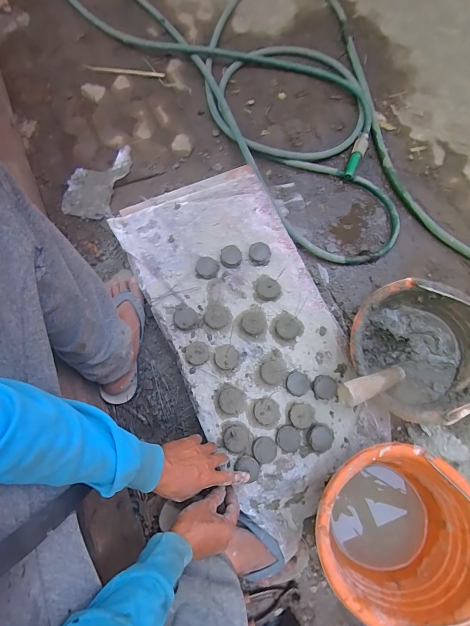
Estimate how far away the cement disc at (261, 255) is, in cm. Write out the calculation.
Edge pixels: (259, 241), (259, 265)
Real size ~ 4.9 cm
Size in the image = 265 - 241 = 24 px
Focal length ~ 320 px
Depth = focal length * real size / size in the image = 320 * 4.9 / 24 = 65.3 cm
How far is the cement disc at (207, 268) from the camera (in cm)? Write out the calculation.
Edge pixels: (195, 268), (219, 268)
Real size ~ 5.0 cm
Size in the image = 219 - 195 = 24 px
Depth = focal length * real size / size in the image = 320 * 5.0 / 24 = 66.7 cm
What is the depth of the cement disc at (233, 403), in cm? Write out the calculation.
Edge pixels: (231, 387), (231, 415)
Real size ~ 5.3 cm
Size in the image = 415 - 387 = 28 px
Depth = focal length * real size / size in the image = 320 * 5.3 / 28 = 60.6 cm
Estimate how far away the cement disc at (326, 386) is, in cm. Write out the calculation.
Edge pixels: (324, 375), (324, 400)
Real size ~ 4.7 cm
Size in the image = 400 - 375 = 25 px
Depth = focal length * real size / size in the image = 320 * 4.7 / 25 = 60.2 cm
